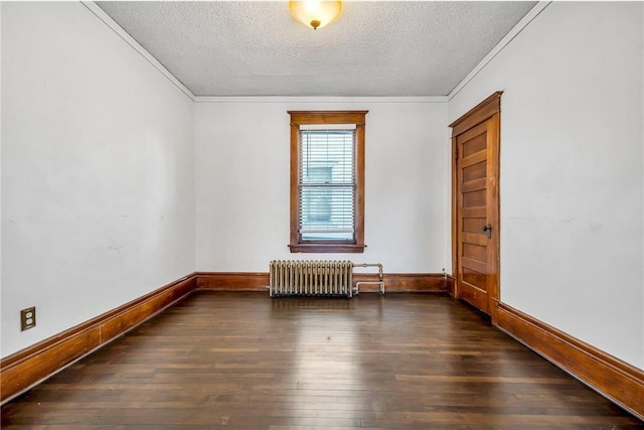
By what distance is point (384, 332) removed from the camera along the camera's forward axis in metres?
2.78

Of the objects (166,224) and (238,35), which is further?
(166,224)

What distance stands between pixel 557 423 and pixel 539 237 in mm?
1349

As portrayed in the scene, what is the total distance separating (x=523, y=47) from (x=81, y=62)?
145 inches

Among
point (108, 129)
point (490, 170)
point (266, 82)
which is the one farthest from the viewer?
point (266, 82)

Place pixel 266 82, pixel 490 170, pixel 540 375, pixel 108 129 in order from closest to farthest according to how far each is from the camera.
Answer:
1. pixel 540 375
2. pixel 108 129
3. pixel 490 170
4. pixel 266 82

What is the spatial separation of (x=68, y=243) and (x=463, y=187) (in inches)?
160

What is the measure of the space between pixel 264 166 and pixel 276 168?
0.18 m

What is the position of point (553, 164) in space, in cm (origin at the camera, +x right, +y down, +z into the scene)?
(178, -39, 229)

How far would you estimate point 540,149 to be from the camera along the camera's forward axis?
243 centimetres

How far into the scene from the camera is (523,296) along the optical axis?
2625mm

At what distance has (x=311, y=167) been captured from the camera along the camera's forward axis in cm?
434

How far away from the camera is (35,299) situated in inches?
77.0

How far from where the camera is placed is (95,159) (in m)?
2.46

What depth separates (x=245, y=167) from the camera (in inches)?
170

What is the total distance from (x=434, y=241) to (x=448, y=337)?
1.84 m

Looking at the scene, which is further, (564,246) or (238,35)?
(238,35)

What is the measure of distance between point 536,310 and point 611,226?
3.14 feet

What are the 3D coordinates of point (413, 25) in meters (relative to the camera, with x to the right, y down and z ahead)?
(0.81, -1.68, 2.64)

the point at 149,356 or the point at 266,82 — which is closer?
the point at 149,356

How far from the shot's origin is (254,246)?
4.33 meters

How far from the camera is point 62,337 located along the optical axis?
2.13 meters

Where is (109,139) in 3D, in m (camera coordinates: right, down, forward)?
(-1.87, -0.66, 2.62)
